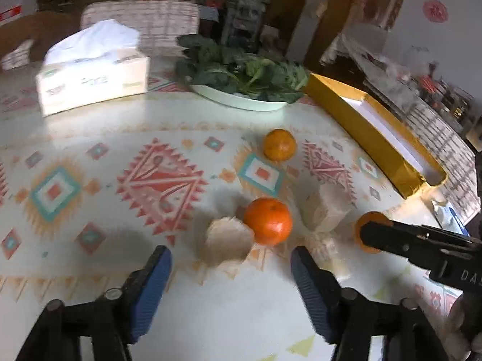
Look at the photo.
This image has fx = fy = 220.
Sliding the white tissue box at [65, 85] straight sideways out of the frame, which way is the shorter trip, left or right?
Left.
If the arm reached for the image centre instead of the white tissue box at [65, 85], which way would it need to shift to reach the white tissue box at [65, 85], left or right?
Left.
